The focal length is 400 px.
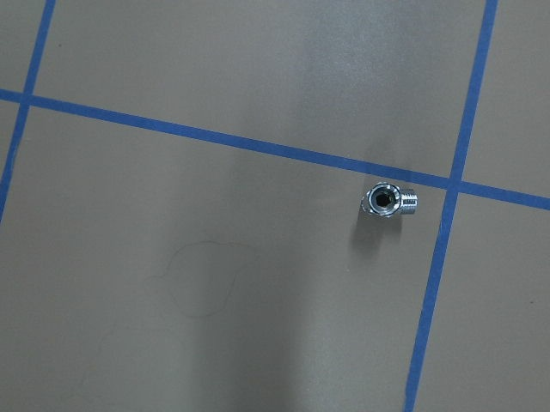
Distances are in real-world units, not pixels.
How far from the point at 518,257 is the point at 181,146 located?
0.309 m

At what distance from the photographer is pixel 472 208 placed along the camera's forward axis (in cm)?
34.0

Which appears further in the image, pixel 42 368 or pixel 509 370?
pixel 42 368

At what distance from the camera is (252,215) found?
355mm

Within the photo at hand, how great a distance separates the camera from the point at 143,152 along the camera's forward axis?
0.364 meters

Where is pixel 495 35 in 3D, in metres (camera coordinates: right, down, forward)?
(0.191, -0.147, 0.343)

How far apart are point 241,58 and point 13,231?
267 mm

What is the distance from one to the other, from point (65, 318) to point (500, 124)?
0.425 m

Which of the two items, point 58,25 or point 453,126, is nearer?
point 453,126

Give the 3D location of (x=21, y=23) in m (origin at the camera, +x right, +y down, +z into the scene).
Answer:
(-0.243, -0.174, 0.377)

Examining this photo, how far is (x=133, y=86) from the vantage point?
36.7cm

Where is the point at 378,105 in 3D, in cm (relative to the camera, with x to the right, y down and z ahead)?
(9.1, -8.8, 34.9)

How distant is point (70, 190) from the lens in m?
0.368

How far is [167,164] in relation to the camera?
0.362 meters

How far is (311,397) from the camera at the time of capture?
345mm

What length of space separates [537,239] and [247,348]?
266 millimetres

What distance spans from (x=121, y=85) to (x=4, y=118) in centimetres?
11.8

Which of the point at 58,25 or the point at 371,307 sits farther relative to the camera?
the point at 58,25

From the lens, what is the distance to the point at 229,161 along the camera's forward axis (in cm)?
35.8

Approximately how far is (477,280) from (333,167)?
0.512 feet

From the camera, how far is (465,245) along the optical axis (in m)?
0.339
